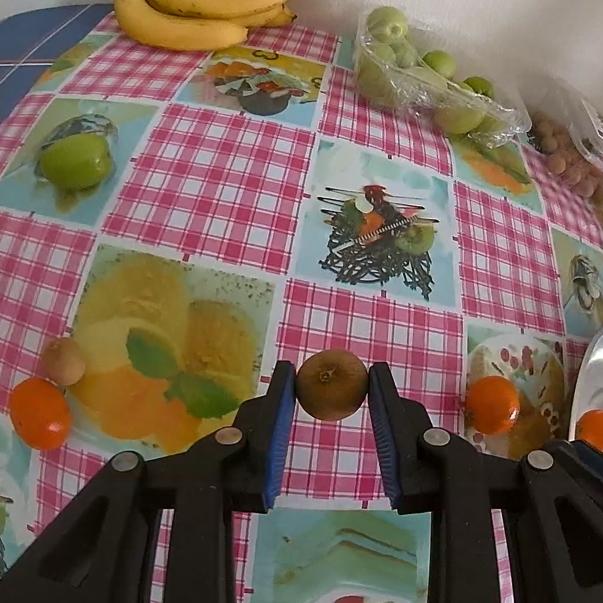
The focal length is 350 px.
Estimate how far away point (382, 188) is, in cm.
25.4
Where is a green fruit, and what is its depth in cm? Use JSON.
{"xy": [75, 161], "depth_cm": 16.6}
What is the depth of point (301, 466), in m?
0.164
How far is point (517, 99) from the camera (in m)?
0.296
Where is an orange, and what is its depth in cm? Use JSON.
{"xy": [492, 400], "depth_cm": 17.8}
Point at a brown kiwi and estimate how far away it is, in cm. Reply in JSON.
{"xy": [332, 380], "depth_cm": 11.2}
